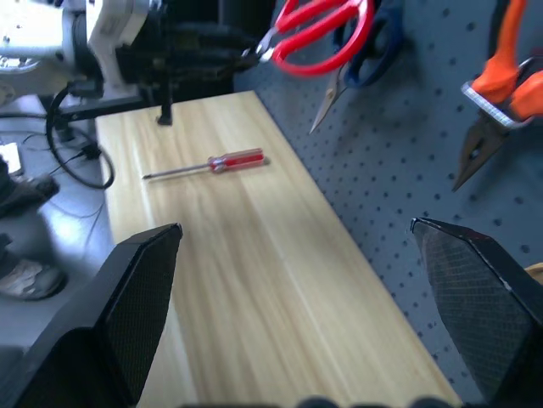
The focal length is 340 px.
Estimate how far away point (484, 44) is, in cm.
21.5
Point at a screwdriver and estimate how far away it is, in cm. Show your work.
Pixel: (251, 157)
Edges: (142, 177), (264, 155)
Apparent span = sqrt((264 - 142)^2 + (177 - 155)^2) = 124 px
True span ≈ 18.0 cm
Depth = focal length * true span / apparent span = 340 * 18.0 / 124 = 49.4 cm
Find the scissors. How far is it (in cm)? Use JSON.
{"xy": [291, 17], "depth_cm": 24.9}
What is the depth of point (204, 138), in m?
0.542
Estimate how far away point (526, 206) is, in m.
0.221
